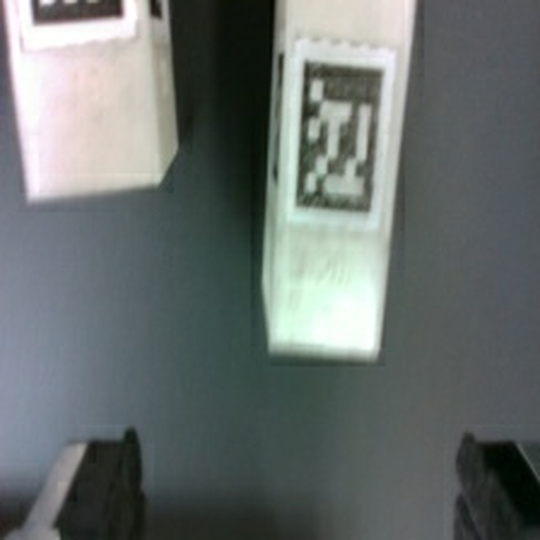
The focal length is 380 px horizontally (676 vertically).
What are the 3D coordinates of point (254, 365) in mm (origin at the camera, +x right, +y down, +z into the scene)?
(-7, 20, 134)

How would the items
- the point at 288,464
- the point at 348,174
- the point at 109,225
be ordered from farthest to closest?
the point at 288,464
the point at 109,225
the point at 348,174

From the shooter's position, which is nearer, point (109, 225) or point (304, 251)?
point (304, 251)

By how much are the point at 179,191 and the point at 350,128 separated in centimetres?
5.7

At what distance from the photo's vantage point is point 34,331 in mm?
123

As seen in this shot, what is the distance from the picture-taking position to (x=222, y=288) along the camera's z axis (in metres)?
0.128

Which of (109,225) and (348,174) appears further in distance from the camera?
(109,225)

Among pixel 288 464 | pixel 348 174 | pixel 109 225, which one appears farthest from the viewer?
pixel 288 464

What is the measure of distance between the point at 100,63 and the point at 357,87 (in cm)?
6.0

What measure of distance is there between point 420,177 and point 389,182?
0.127 feet

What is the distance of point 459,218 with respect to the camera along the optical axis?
0.133 m

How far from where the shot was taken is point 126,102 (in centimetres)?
8.8

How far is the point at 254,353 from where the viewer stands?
13.3 centimetres

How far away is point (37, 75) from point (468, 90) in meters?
0.125

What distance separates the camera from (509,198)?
0.134m

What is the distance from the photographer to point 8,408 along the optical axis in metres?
0.126

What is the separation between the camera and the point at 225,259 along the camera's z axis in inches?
4.99

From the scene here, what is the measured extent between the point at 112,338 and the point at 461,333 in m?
0.124

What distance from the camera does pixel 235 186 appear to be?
0.123 metres

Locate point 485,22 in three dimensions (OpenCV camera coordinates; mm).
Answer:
(68, -44, 123)

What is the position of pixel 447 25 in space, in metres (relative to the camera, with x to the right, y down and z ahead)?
(0.055, -0.043, 0.122)

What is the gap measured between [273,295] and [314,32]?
1.49 inches
